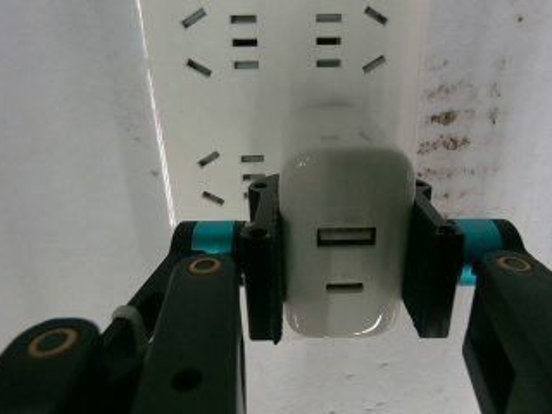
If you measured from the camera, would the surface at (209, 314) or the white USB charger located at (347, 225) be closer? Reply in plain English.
That's the surface at (209, 314).
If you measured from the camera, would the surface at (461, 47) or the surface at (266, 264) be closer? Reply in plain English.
That's the surface at (266, 264).
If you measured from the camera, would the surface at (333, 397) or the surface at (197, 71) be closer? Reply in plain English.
That's the surface at (197, 71).
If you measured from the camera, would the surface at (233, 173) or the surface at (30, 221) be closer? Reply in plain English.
That's the surface at (233, 173).
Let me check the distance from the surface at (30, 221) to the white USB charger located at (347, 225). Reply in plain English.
Estimated: 13.7cm.
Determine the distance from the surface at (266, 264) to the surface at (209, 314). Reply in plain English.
About 2.4cm, straight-line.
